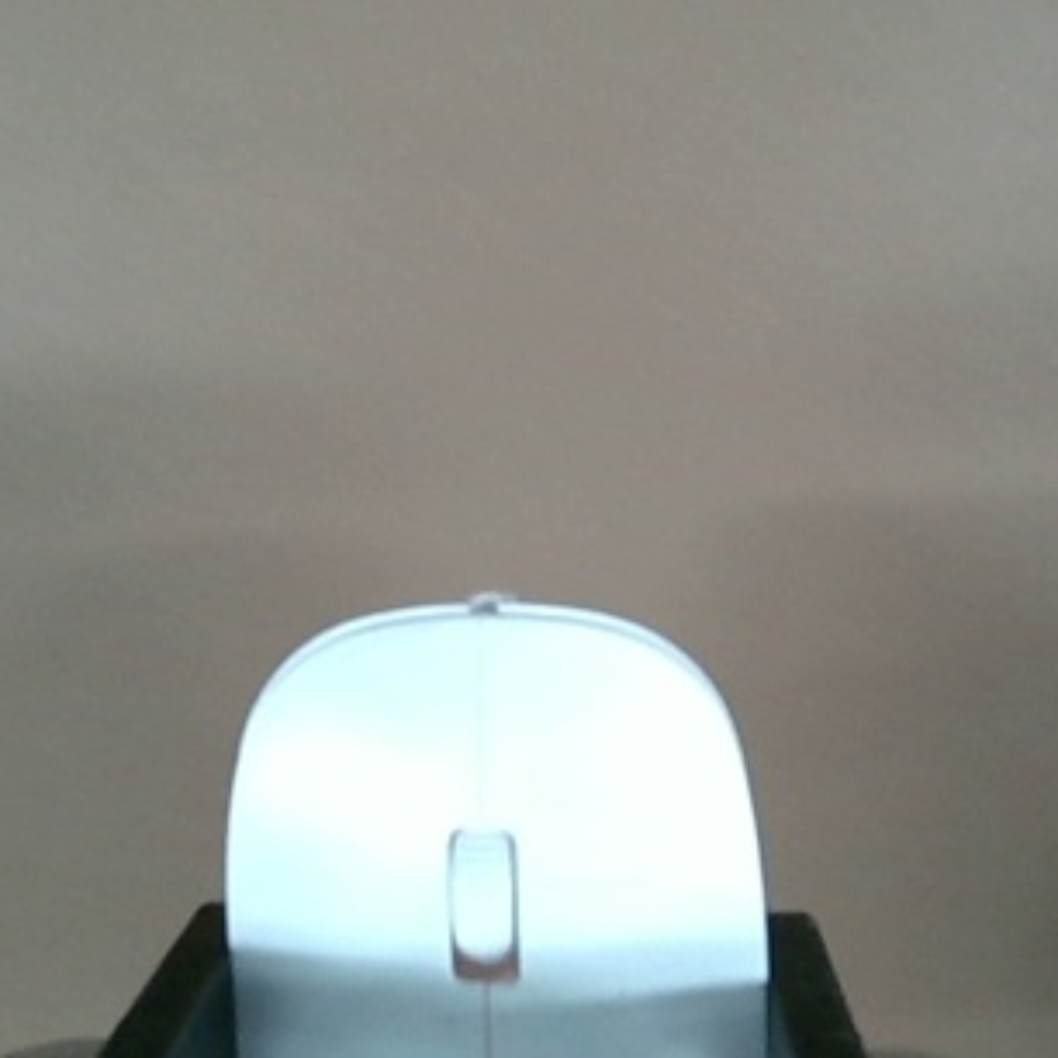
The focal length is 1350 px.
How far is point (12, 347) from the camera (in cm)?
27.3
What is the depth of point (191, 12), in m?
0.261
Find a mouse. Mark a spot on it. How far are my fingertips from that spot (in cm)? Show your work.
Where the fingertips would meet: pixel (504, 1019), depth ≈ 16.4 cm
Mouse: pixel (496, 914), depth ≈ 13.5 cm
Ahead = object depth - fingertip depth = 13.5 - 16.4 = -2.9 cm
Right of the fingertips ≈ 0.1 cm
Down from the fingertips ≈ -2.2 cm
Straight-line distance = √(ahead² + right² + down²) = √((-2.9)² + 0.1² + (-2.2)²) = 3.6 cm
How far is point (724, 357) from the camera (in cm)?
27.0
